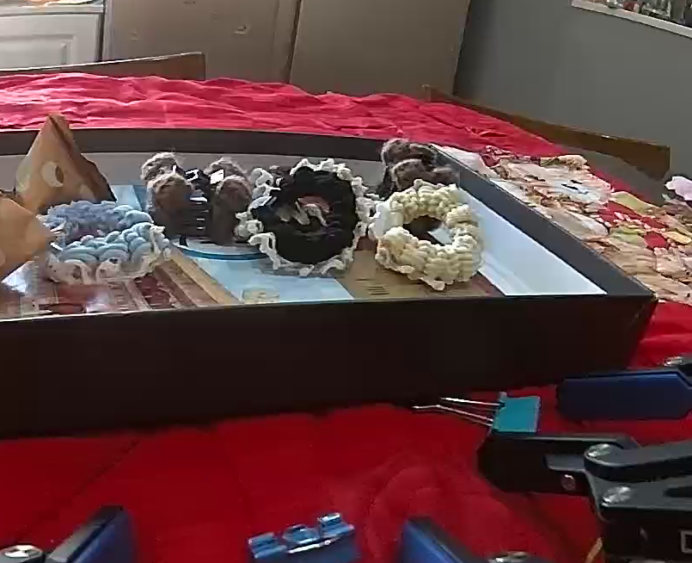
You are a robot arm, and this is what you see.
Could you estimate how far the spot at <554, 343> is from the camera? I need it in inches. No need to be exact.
10 in
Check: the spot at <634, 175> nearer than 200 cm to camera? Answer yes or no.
yes
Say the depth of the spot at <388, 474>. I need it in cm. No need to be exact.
19 cm
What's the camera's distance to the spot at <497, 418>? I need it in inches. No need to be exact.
9 in
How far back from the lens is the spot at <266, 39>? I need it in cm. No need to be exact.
148 cm
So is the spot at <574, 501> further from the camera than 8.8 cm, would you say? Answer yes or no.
yes
